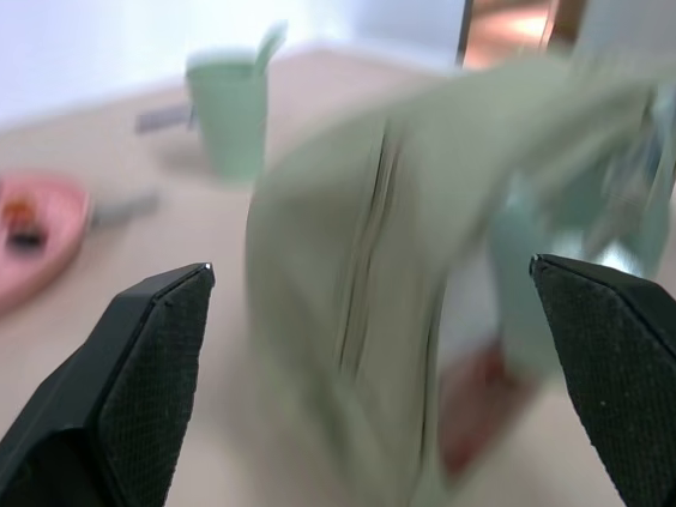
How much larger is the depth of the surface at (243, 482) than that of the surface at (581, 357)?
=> ~12.8 centimetres.
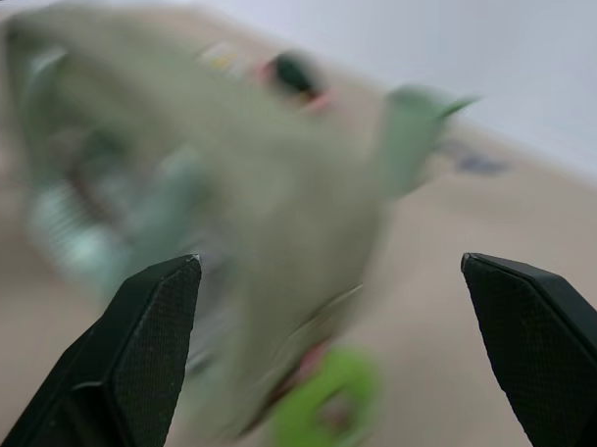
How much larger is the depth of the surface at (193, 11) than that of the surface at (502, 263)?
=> ~71.1 centimetres.
